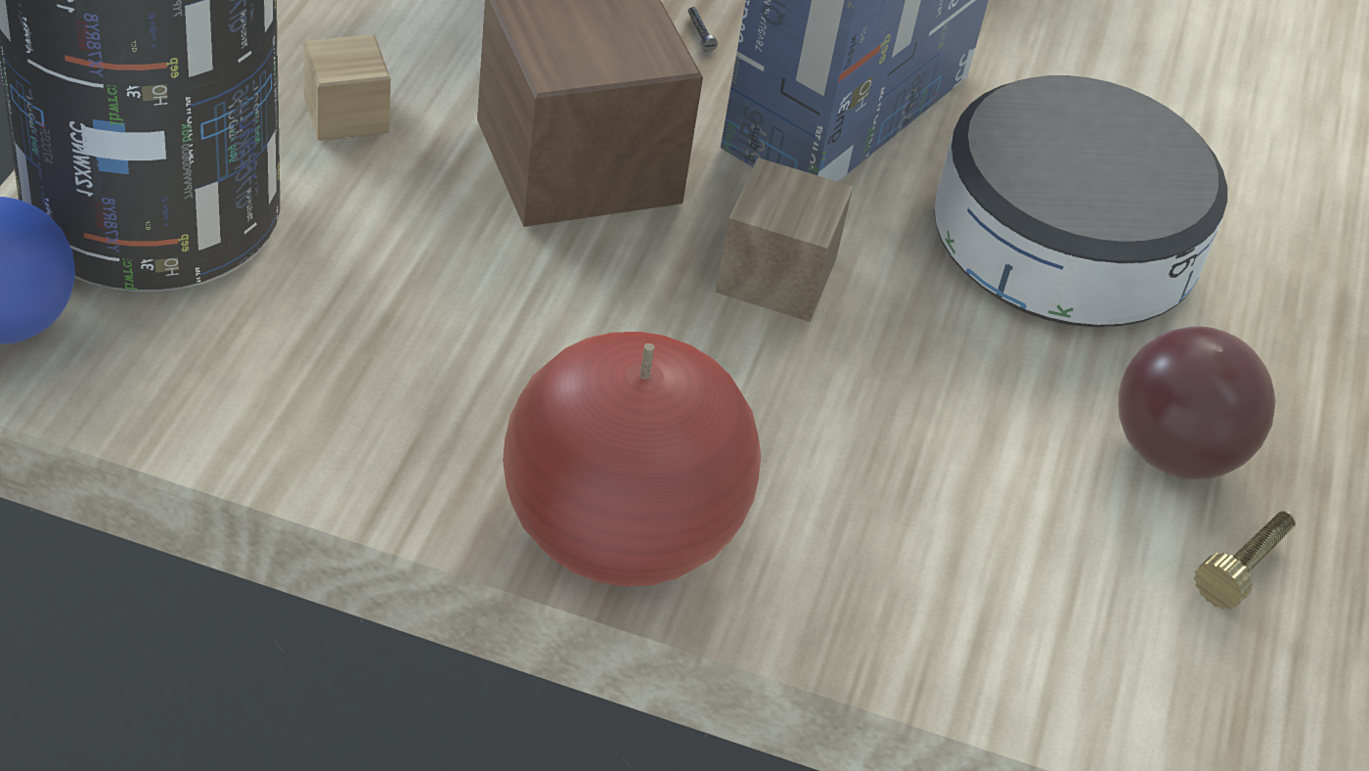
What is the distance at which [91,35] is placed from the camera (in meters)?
0.54

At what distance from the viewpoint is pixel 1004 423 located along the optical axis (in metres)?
0.62

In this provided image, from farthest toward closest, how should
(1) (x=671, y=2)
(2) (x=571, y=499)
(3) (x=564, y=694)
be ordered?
(3) (x=564, y=694)
(1) (x=671, y=2)
(2) (x=571, y=499)

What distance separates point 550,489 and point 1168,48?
0.34m

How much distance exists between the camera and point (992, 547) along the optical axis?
583mm

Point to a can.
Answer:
(1080,201)

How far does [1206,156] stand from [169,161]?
308 mm

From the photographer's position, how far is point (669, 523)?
1.710ft

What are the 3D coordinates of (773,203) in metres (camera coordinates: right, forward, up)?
(0.026, 0.625, 0.053)

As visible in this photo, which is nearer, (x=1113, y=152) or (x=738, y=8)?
(x=1113, y=152)

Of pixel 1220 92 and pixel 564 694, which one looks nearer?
pixel 1220 92

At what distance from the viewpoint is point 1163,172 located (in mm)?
648

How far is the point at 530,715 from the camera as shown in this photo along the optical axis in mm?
1447

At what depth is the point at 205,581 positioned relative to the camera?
149.1 cm

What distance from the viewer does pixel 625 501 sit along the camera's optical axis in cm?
51.8

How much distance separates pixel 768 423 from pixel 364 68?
0.557ft

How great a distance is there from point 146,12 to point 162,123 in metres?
0.04

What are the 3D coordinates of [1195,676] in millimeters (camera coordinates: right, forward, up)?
(133, 560, -76)
